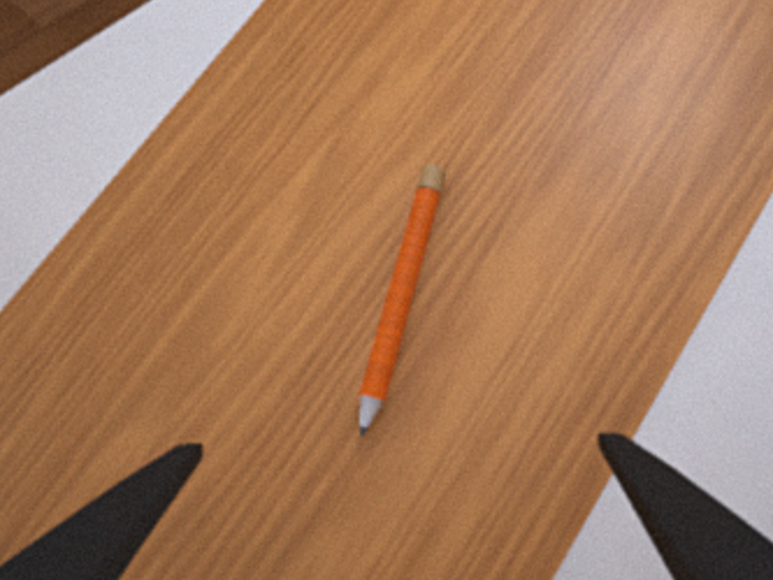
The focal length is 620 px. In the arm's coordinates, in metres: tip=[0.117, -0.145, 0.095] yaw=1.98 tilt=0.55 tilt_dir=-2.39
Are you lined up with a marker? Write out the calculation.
Marker: pixel (400, 295)
Spot straight below the gripper: (484, 460)
Gap right in the image ≈ -0.036 m
Gap up in the image ≈ 0.077 m
Image right, in the arm's axes = (cos(yaw), sin(yaw)) = (cos(1.98), sin(1.98)) = (-0.398, 0.917)
Image up, in the arm's axes = (-sin(yaw), cos(yaw)) = (-0.917, -0.398)
Move = gap right × image right + gap up × image up = -0.036 × (-0.398, 0.917) + 0.077 × (-0.917, -0.398) = (-0.056, -0.064) m
Target = tip + move = (0.117, -0.145) + (-0.056, -0.064) = (0.061, -0.209) m
Distance to move = √((-0.056)² + (-0.064)²) = 0.085 m
Lined up (within 0.02 m)? 0.085 ≥ 0.02, so no
